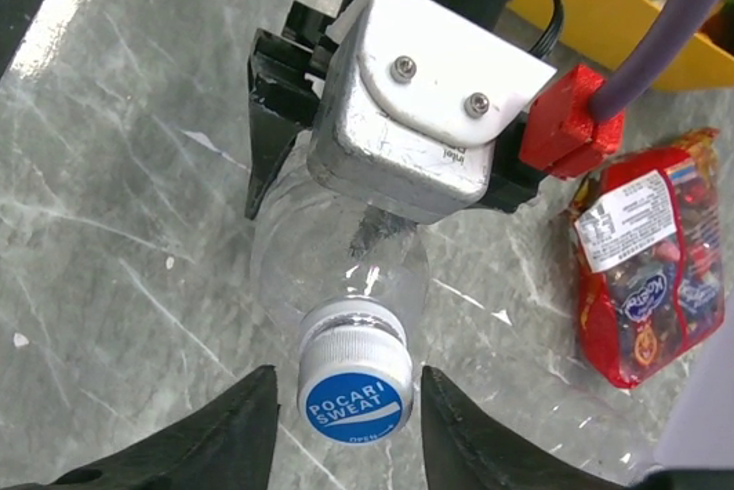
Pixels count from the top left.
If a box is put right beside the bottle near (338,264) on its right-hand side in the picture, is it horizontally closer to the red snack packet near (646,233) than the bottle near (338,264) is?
Yes

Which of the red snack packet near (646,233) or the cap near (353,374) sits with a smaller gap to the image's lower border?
The cap

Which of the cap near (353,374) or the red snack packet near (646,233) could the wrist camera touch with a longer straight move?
The red snack packet

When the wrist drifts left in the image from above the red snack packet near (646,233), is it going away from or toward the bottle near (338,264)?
Toward

